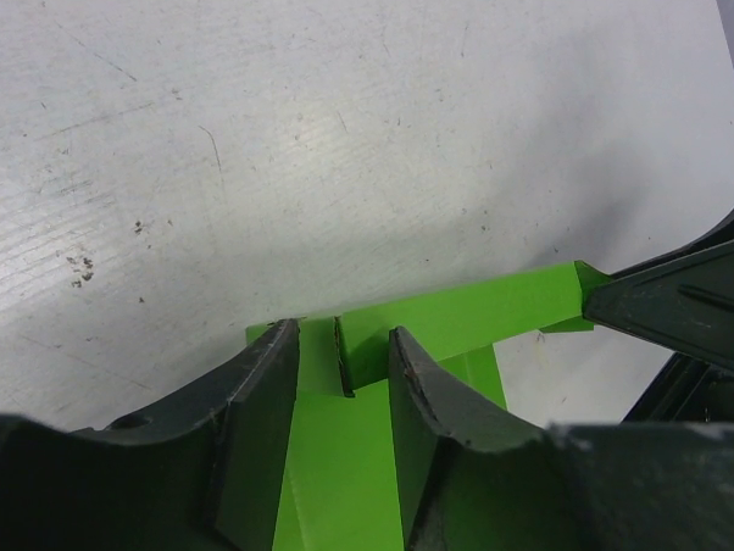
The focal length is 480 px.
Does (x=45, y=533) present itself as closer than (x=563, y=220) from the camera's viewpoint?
Yes

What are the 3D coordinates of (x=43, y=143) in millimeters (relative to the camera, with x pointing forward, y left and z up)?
(169, 117, 48)

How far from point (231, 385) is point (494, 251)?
23.0cm

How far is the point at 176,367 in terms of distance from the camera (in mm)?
190

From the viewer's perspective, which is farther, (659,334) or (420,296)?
(659,334)

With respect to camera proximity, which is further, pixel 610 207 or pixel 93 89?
pixel 610 207

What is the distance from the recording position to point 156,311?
7.37 inches

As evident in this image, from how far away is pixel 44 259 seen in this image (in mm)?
167

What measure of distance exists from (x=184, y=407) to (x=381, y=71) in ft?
0.72

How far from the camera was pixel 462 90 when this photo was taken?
0.29 metres

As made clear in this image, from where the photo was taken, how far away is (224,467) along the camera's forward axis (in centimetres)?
7.2

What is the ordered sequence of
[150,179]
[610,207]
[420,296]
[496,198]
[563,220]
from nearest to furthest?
[420,296]
[150,179]
[496,198]
[563,220]
[610,207]

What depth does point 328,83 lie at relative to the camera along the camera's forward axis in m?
0.24

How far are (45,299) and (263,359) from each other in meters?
0.11

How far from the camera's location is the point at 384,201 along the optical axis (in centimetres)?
25.1

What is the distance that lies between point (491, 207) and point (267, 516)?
0.23 metres

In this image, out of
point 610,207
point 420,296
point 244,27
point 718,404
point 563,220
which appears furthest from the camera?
point 718,404

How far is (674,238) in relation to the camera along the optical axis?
422 mm

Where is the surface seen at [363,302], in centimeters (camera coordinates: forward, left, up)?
(24.1, 0.2, -1.4)

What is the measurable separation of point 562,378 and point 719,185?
0.31 m

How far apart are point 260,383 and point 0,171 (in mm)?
137

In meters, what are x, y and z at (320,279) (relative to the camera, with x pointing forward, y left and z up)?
(0.228, 0.022, -0.002)

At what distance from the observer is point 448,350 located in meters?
0.17
